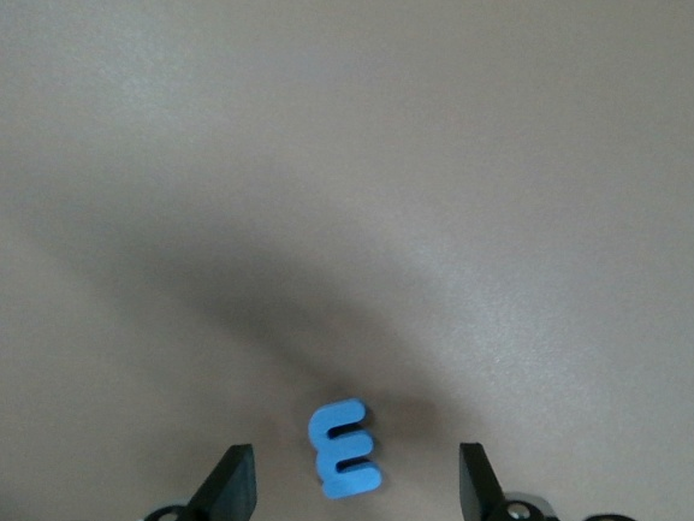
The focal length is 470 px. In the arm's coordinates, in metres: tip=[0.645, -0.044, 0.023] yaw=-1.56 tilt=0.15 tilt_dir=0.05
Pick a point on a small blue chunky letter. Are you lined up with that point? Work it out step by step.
Small blue chunky letter: at (340, 442)
Where the gripper would land: (359, 444)
Gap right in the picture: about -0.008 m
Gap up in the picture: about 0.001 m
Picture right, in the arm's axes = (cos(yaw), sin(yaw)) = (cos(-1.56), sin(-1.56)) = (0.011, -1.000)
Picture up, in the arm's axes = (-sin(yaw), cos(yaw)) = (1.000, 0.011)
Move = gap right * picture right + gap up * picture up = -0.008 * (0.011, -1.000) + 0.001 * (1.000, 0.011) = (0.001, 0.008) m
Target = tip + move = (0.645, -0.044) + (0.001, 0.008) = (0.646, -0.036) m
Distance to move = sqrt(0.001^2 + 0.008^2) = 0.008 m
Lined up (within 0.02 m)? 0.008 < 0.02, so yes
